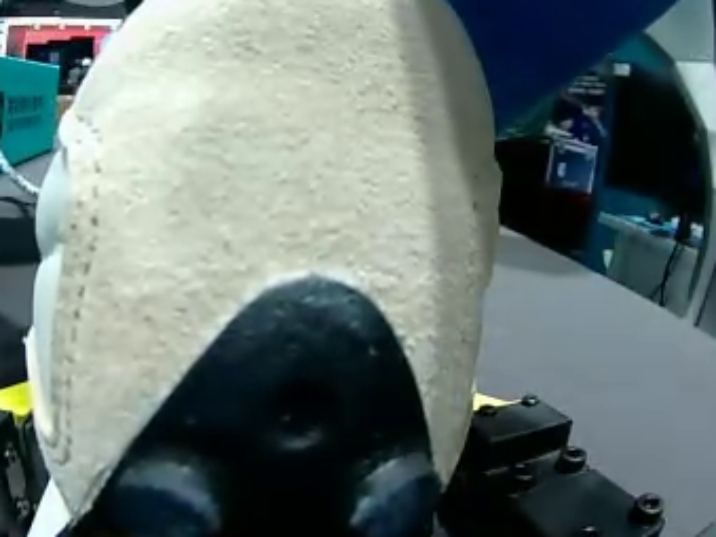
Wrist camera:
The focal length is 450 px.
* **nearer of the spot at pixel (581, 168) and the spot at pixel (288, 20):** spot at pixel (288, 20)
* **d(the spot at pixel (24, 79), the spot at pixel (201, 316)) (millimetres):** 578
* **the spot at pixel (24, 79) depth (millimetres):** 404
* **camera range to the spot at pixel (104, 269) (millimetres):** 47
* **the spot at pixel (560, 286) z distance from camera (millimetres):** 343
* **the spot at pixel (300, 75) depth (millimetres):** 53
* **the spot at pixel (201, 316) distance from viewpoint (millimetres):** 48
